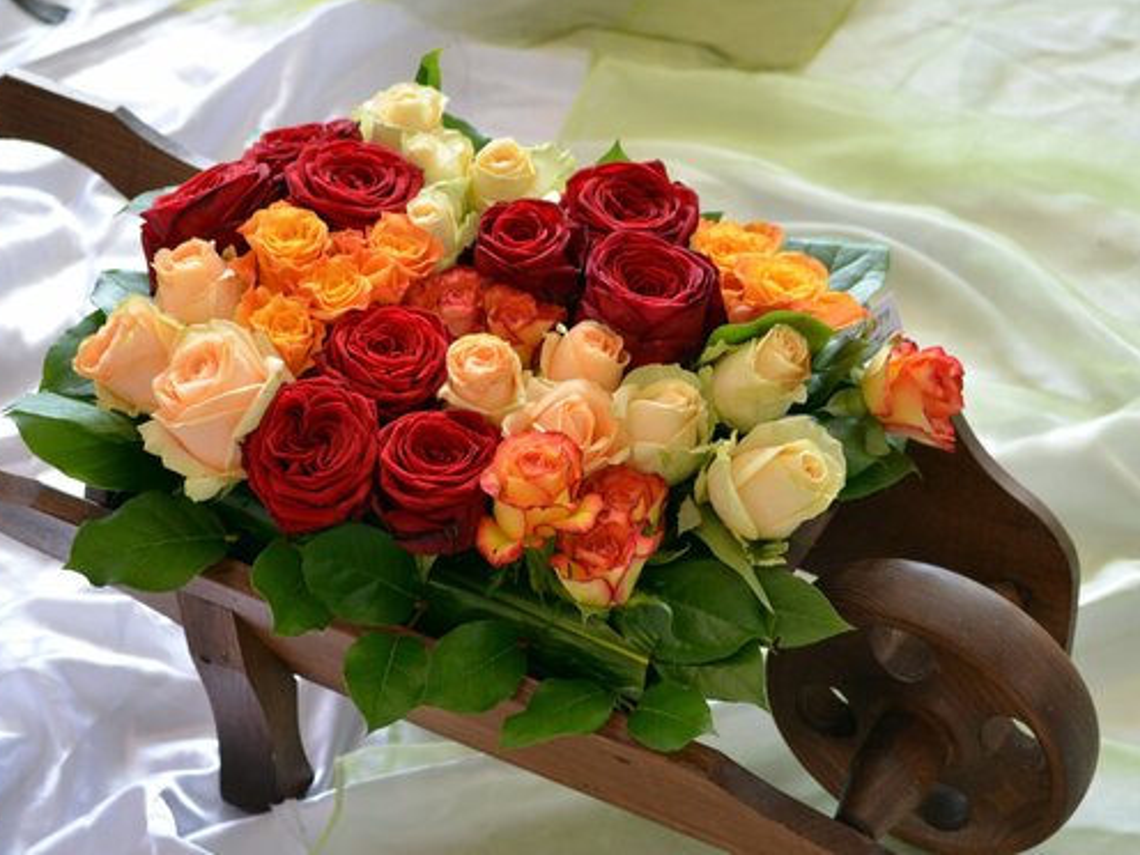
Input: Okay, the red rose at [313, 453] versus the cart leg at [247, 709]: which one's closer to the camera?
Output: The red rose.
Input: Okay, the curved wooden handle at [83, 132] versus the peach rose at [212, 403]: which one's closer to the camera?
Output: The peach rose.
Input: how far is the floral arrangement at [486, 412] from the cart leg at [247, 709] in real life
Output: Close to 228 mm.
